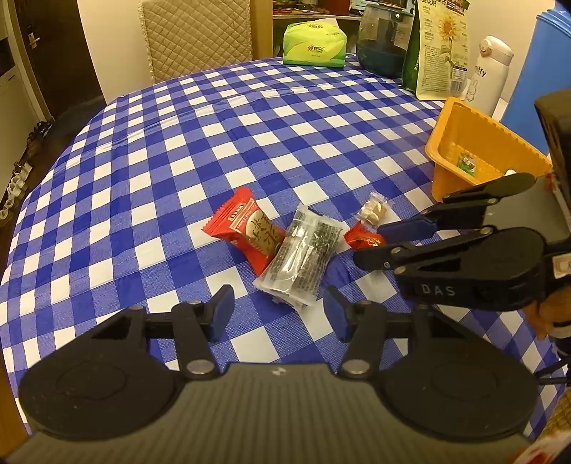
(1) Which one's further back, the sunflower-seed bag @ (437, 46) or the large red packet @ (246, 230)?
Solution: The sunflower-seed bag.
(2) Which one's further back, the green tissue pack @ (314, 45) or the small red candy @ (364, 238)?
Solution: The green tissue pack.
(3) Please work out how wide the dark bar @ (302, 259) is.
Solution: 3.9 cm.
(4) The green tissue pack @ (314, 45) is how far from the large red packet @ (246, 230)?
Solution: 47.4 cm.
